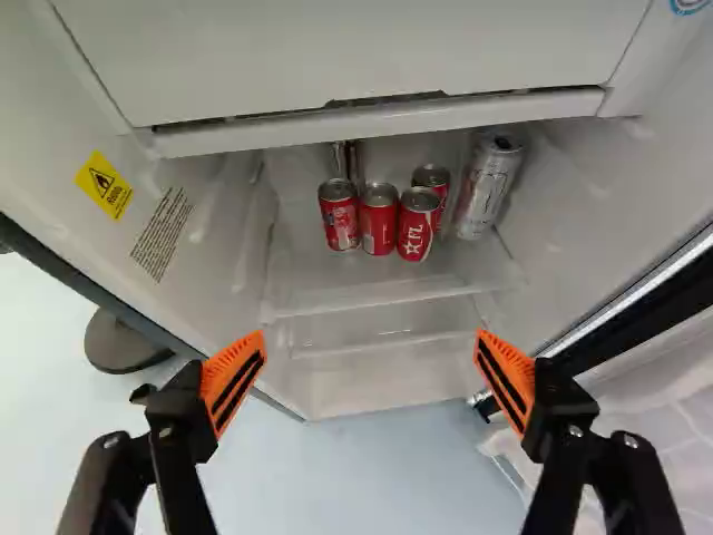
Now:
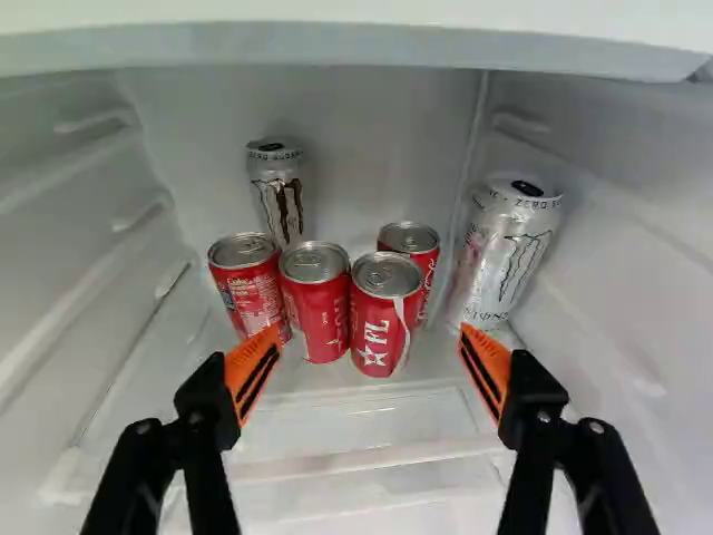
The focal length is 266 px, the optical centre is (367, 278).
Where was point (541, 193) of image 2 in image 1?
[510, 146]
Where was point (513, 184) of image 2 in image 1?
[495, 140]
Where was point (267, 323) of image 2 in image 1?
[350, 233]
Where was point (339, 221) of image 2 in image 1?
[378, 164]
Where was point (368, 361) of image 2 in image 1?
[408, 251]
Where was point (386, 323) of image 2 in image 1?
[421, 227]
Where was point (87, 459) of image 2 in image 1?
[269, 306]
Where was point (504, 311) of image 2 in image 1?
[488, 219]
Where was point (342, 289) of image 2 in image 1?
[394, 210]
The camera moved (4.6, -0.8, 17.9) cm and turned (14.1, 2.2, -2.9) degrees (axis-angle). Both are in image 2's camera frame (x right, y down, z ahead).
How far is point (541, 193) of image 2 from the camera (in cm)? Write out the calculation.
Same point in image 1: (510, 146)
Lens distortion: small
With the camera's turn undone = (510, 146) rotated by (-14.1, -2.2, 2.9) degrees = (491, 228)
Disparity in x = 491 − 541 = -50 px
Pixels from centre = 491 − 367 = 124 px
Depth = (focal length × move right − pixels from centre × move ahead) / disparity = (266 × 4.6 − 124 × 17.9) / (-50) = (1223.6 − 2219.6) / (-50) = -996 / (-50) = 19.9 cm
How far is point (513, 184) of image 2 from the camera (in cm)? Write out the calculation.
Same point in image 1: (495, 140)
Lens distortion: small
With the camera's turn undone = (495, 140) rotated by (-14.1, -2.2, 2.9) degrees = (477, 222)
Disparity in y = 222 − 184 = 38 px
Pixels from centre = 222 − 278 = -56 px
Depth = (focal length × move down − pixels from centre × move ahead) / disparity = (266 × (-0.8) − (-56) × 17.9) / 38 = (-212.8 − (-1002.4)) / 38 = 789.6 / 38 = 20.8 cm
